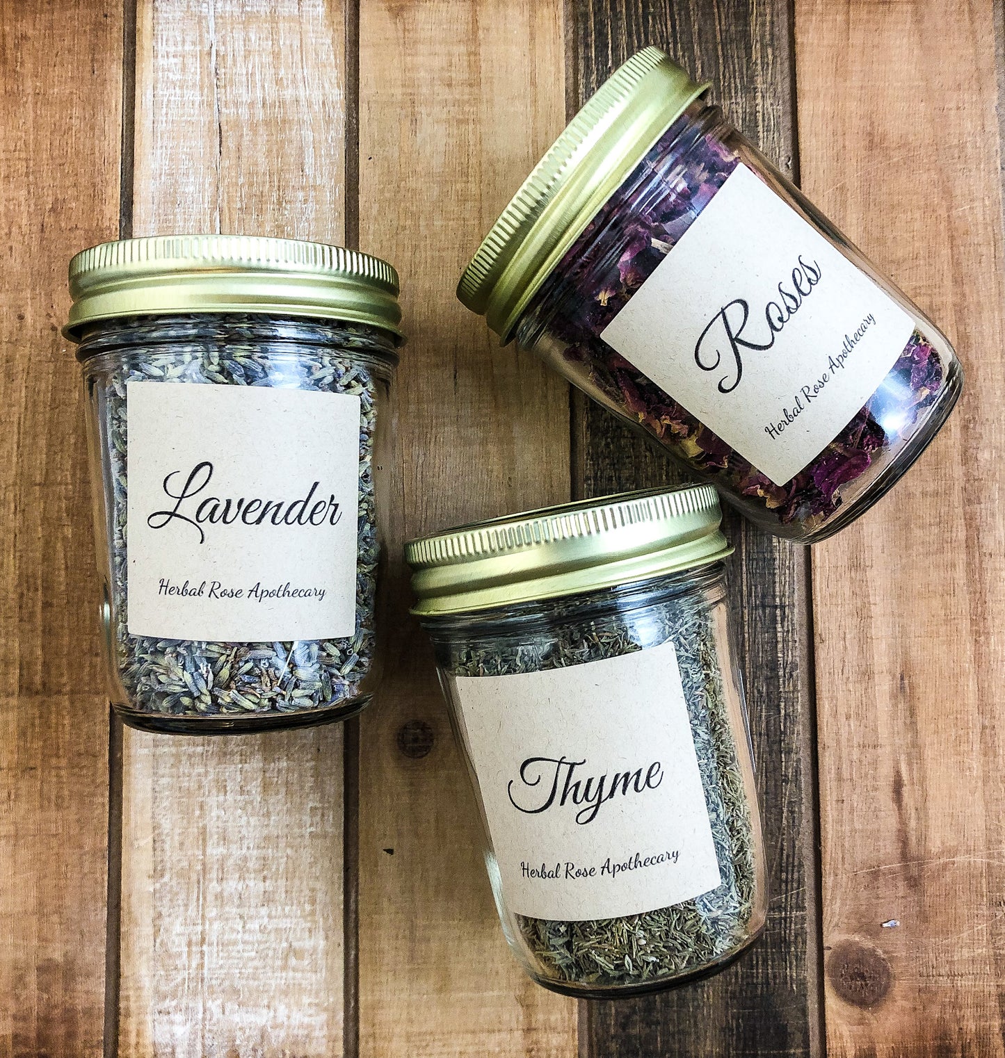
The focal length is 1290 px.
Compared with the gold metal lid at column 231, row 279, the surface at column 362, row 876 is farther from the lens by 5.9 cm.
In the comparison between the surface at column 436, row 135 and the surface at column 295, row 557, the closer to the camera is the surface at column 295, row 557.
Of the glass jar at column 601, row 735 and the surface at column 858, row 653, the camera is farther from the surface at column 858, row 653.
The direct distance between the surface at column 858, row 653 and the glass jar at column 601, row 735 works out to 9.7 cm.
